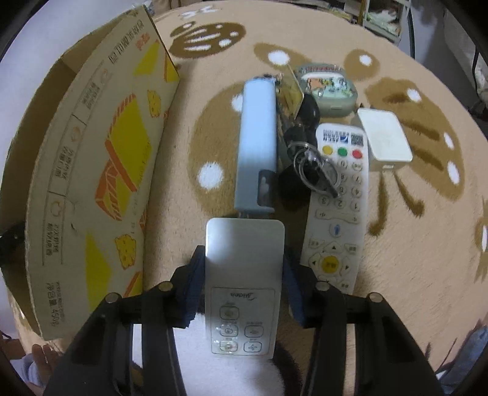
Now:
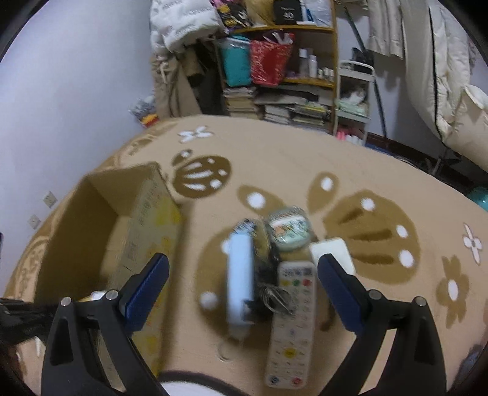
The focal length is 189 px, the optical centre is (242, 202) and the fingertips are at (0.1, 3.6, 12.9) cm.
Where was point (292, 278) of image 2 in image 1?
[336, 144]
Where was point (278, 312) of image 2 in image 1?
[318, 190]
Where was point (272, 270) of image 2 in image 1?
[308, 132]
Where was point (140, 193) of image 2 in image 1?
[118, 27]
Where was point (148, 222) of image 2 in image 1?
[124, 64]
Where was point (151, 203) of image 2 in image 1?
[132, 41]
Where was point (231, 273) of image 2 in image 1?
[245, 131]
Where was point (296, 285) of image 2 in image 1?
[343, 156]
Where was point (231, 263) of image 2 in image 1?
[246, 116]
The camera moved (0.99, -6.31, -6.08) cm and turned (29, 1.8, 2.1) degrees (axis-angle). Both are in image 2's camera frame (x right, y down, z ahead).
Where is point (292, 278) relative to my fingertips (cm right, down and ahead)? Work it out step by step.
Match in image 1: (336, 144)
Lens distortion: too large to triangulate
Depth by eye ≈ 19.1 cm
Right of the camera ≈ 5.4 cm
Down from the camera ≈ 8.3 cm
Offset = (right, down, depth) - fingertips = (5.4, 8.3, 19.1) - (0.1, 3.6, 12.9) = (5.3, 4.7, 6.2) cm
Would the fingertips close on that exact spot? no
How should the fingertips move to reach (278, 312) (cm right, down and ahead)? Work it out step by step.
Match in image 1: (318, 190)
Lens distortion: large, but it has little effect on this depth
With the camera's turn undone = (318, 190) rotated by (-29, -1.8, -2.1) degrees = (320, 288)
Parallax in x = 320 - 278 = 42 px
Pixels from centre = 320 - 242 = 78 px
Depth = (focal length · move right - pixels from centre · move ahead) / parallax = (189 · 0.99 - 78 · (-6.08)) / 42 = (187.11 - (-474.24)) / 42 = 661.35 / 42 = 15.7 cm
Right of the camera ≈ 3.4 cm
Down from the camera ≈ 10.5 cm
Offset = (right, down, depth) - fingertips = (3.4, 10.5, 15.7) - (0.1, 3.6, 12.9) = (3.3, 6.9, 2.8) cm
Would the fingertips close on that exact spot? no
